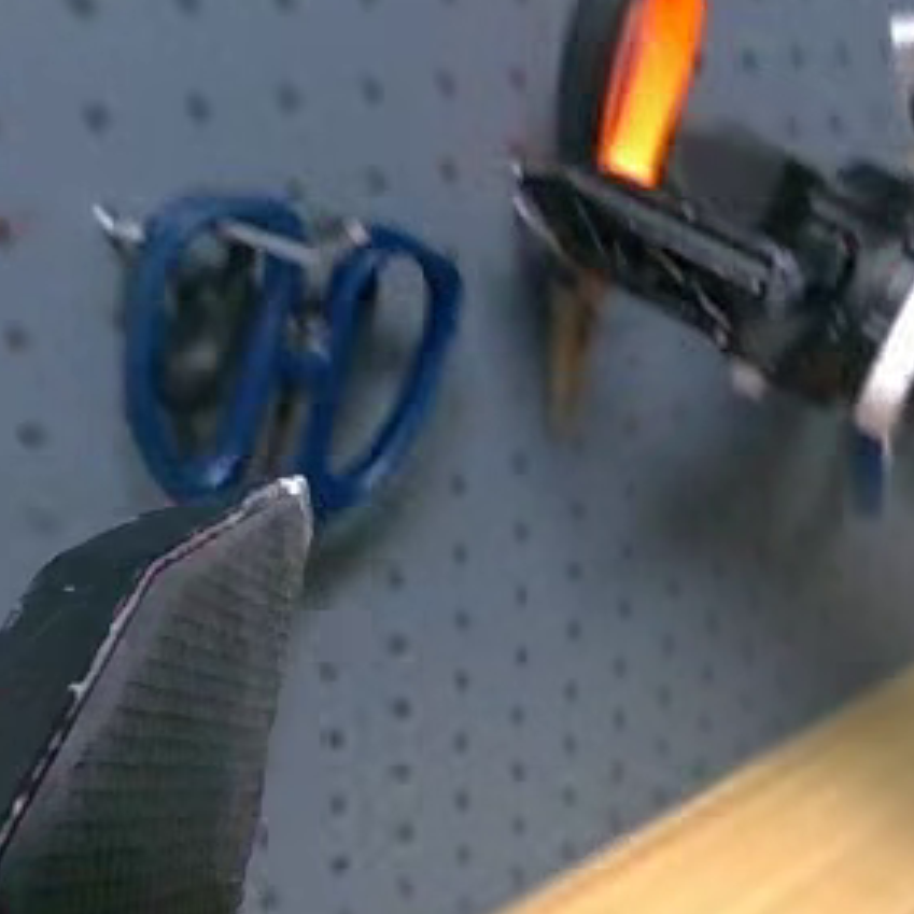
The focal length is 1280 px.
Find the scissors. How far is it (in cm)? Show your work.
Pixel: (253, 305)
Edge pixels: (126, 337), (441, 371)
Size in pixels = √((441 − 126)² + (371 − 337)²) = 317 px
Real size ≈ 7.8 cm
Distance = focal length × real size ÷ size in pixels = 1280 × 7.8 ÷ 317 = 31.5 cm
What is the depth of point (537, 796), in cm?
46.3
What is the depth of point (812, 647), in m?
0.552
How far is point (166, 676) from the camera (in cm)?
7.6
